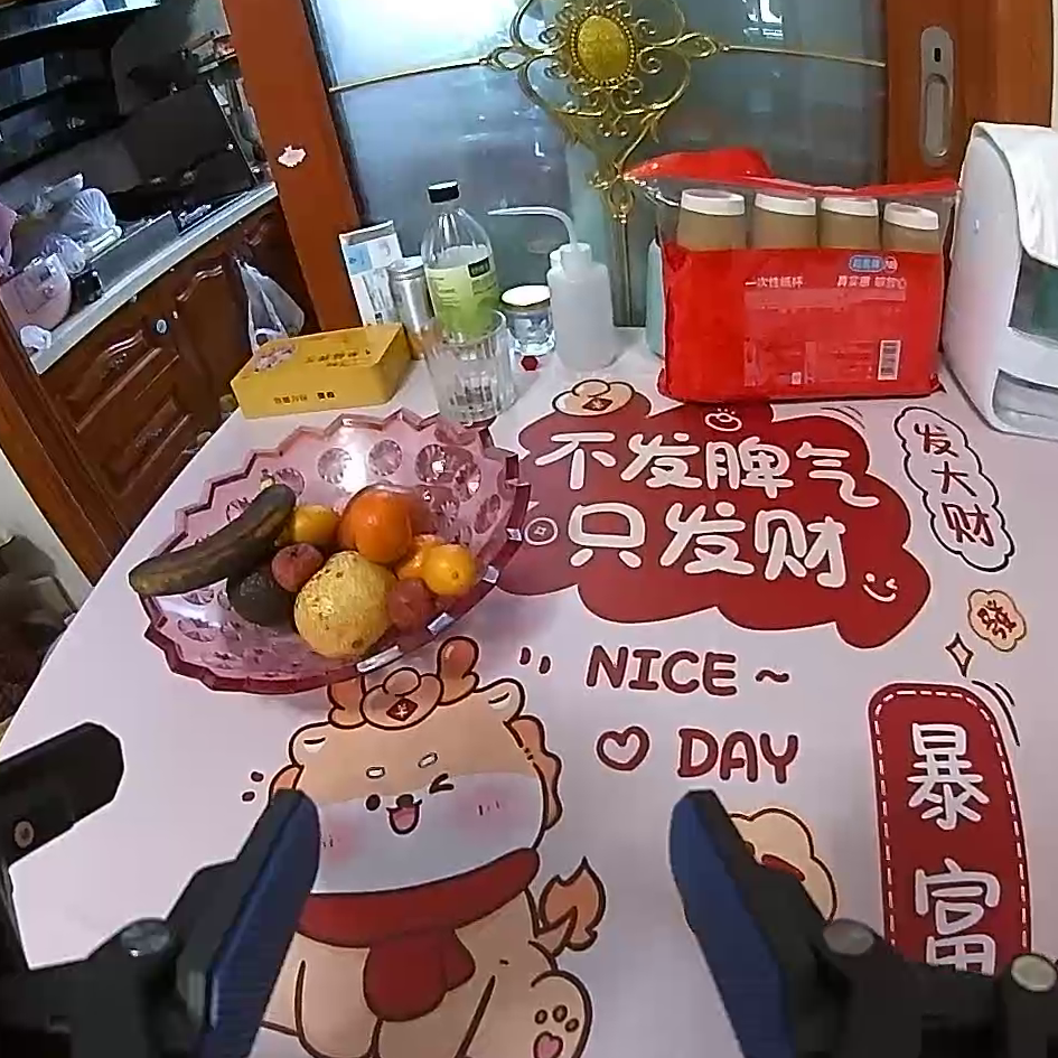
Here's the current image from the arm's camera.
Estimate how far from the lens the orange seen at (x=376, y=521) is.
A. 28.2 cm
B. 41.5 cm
B.
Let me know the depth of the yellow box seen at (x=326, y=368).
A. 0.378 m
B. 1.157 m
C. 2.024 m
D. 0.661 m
D.
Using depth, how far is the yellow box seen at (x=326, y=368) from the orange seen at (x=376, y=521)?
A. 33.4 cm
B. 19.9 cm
A.
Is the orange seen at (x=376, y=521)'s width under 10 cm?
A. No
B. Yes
B.
